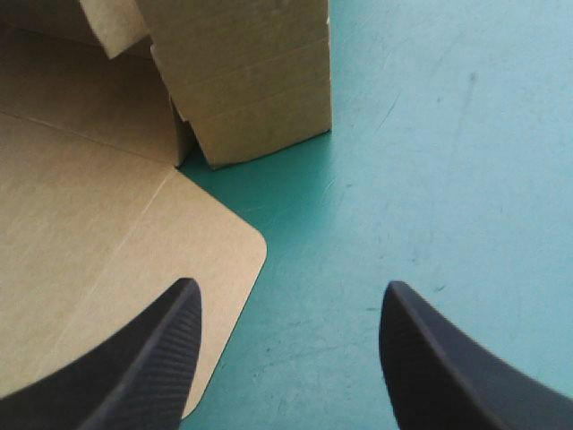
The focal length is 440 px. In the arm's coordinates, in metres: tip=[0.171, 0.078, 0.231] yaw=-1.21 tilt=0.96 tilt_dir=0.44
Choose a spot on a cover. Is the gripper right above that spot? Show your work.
Cover: at (188, 255)
Going straight down, the gripper lands at: (315, 405)
Gap right in the image ≈ -0.083 m
Gap up in the image ≈ 0.091 m
Image right, in the arm's axes = (cos(yaw), sin(yaw)) = (cos(-1.21), sin(-1.21)) = (0.353, -0.936)
Image up, in the arm's axes = (-sin(yaw), cos(yaw)) = (0.936, 0.353)
Move = gap right × image right + gap up × image up = -0.083 × (0.353, -0.936) + 0.091 × (0.936, 0.353) = (0.056, 0.110) m
New position = tip + move = (0.171, 0.078) + (0.056, 0.110) = (0.227, 0.188) m
Distance to move = √(0.056² + 0.110²) = 0.123 m
Lined up (within 0.02 m)? 0.123 ≥ 0.02, so no
